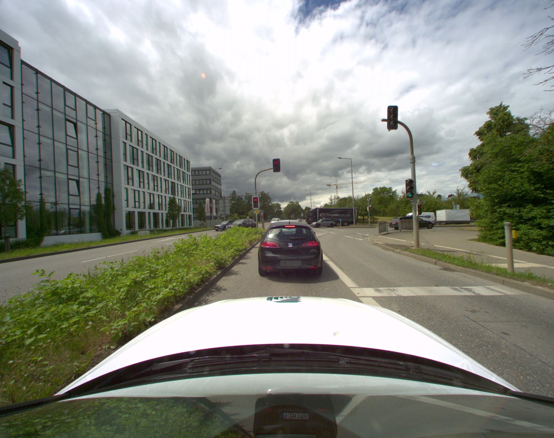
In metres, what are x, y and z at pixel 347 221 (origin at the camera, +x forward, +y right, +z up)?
(38.19, 12.25, -0.66)

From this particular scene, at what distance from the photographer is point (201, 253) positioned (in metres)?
7.05

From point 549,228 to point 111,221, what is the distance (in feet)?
139

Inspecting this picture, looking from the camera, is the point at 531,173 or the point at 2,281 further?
the point at 531,173

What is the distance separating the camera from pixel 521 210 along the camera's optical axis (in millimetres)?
8937

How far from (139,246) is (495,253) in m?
18.2

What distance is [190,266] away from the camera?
521 cm

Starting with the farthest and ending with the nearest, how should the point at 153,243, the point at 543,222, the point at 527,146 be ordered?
the point at 153,243, the point at 527,146, the point at 543,222

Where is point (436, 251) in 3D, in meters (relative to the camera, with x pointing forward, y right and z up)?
(7.87, 5.92, -1.28)

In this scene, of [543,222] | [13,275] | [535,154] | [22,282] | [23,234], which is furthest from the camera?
[23,234]

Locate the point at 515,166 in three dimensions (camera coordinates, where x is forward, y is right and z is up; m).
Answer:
(9.68, 10.96, 2.38)

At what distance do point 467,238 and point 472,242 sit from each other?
2.23m

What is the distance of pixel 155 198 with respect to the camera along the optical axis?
39.2m

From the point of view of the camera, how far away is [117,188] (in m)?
30.9

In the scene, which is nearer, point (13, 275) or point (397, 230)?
point (13, 275)

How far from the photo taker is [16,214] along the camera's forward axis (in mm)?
14510

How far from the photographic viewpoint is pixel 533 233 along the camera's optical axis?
8.45 m

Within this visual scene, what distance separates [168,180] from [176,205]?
1218cm

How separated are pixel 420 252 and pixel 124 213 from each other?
3724 centimetres

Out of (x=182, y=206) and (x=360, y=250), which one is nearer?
(x=360, y=250)

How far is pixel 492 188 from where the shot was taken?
34.5 feet

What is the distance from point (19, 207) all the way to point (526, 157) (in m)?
29.7

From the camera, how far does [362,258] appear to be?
7803 millimetres
